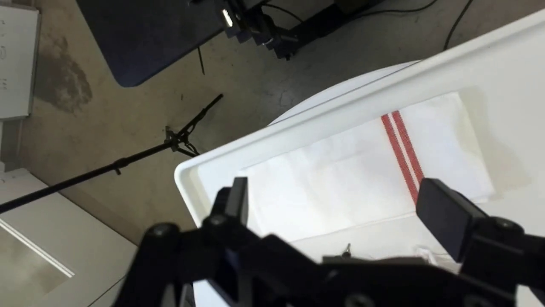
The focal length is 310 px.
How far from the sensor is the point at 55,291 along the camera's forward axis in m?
1.461

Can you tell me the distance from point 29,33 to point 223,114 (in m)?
1.076

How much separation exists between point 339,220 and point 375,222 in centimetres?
5.5

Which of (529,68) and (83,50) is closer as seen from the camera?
(529,68)

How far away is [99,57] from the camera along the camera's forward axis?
4.845 feet

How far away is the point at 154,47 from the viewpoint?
408 millimetres

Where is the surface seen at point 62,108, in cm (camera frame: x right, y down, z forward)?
(-111.5, -24.1, 165.5)

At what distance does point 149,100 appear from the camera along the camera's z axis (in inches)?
57.34

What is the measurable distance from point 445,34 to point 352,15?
30.7 cm

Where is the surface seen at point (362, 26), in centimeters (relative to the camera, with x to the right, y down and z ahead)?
(31.1, -44.4, 108.5)

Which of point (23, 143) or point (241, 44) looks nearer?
point (241, 44)

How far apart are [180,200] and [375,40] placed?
114.3 centimetres

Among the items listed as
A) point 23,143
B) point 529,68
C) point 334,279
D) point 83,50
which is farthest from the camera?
point 23,143

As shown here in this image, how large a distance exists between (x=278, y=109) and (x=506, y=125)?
3.080 feet

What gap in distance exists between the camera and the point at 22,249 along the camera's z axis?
1590 millimetres

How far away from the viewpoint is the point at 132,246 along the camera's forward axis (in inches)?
70.82

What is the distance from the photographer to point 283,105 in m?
1.266

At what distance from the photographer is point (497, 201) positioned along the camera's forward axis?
0.414m

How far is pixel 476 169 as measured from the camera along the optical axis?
1.337 feet

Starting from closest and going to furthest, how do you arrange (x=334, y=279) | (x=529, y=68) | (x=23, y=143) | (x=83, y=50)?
(x=334, y=279) → (x=529, y=68) → (x=83, y=50) → (x=23, y=143)

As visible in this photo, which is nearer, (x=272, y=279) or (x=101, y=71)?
(x=272, y=279)

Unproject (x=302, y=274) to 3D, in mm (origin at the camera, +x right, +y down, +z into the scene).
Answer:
(8, 32, 84)

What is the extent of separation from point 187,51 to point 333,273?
373 millimetres
